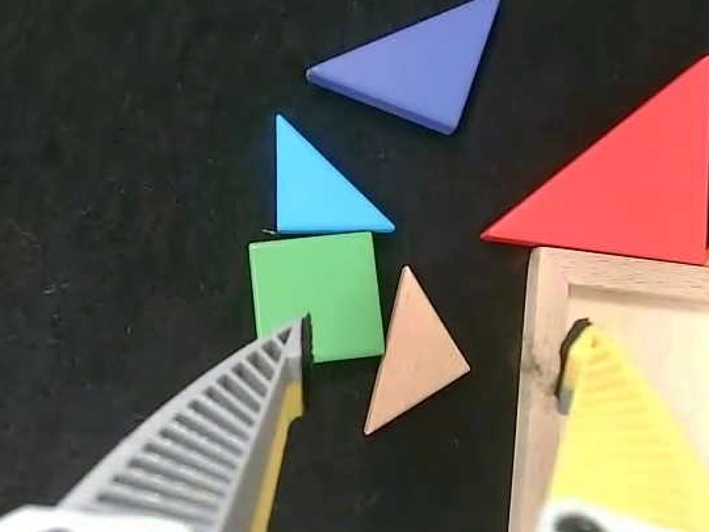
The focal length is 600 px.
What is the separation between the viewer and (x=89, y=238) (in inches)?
6.67

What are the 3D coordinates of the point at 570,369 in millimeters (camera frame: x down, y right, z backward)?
(21, 44, -123)

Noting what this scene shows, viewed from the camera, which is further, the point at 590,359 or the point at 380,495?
the point at 380,495

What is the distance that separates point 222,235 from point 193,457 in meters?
0.093

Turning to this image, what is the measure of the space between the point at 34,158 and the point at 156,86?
4.0 centimetres

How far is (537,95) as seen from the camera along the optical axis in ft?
0.618

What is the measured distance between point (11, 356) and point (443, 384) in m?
0.120

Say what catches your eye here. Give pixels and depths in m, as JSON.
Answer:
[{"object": "tan triangle", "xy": [414, 352], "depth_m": 0.169}, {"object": "green square", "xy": [315, 296], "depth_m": 0.166}, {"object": "blue triangle", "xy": [315, 188], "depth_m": 0.170}]

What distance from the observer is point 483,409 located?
179 millimetres

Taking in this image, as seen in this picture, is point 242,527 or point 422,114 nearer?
point 242,527

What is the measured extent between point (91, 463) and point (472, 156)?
14.1 cm

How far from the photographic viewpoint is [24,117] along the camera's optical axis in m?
0.170

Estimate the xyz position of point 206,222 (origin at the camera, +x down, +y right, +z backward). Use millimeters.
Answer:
(-13, -43, -173)

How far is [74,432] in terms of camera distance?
0.541 feet

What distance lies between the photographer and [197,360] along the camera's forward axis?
0.558 feet

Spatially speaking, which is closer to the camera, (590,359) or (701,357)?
(590,359)

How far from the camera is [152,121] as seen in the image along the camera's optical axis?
17.4 cm

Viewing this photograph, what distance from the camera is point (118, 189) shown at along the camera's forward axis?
6.75 inches
